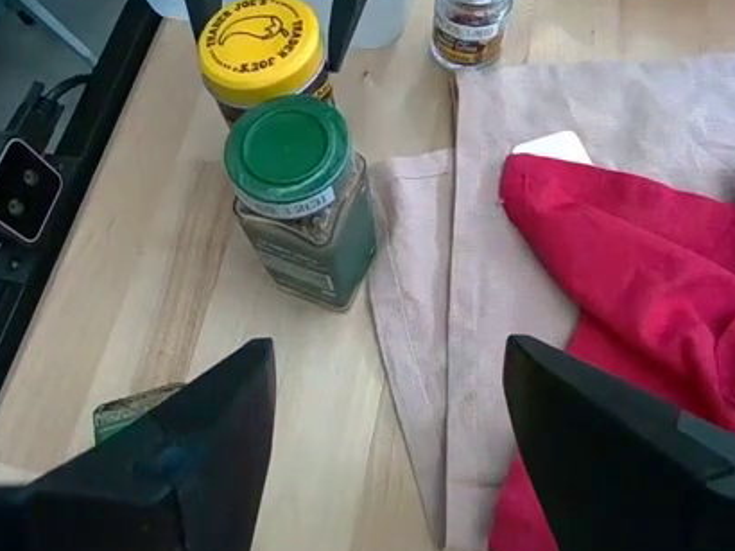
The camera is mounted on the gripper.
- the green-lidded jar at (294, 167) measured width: 2.0 in
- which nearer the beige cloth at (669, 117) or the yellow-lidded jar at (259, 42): the yellow-lidded jar
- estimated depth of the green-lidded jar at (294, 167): 7.8 in
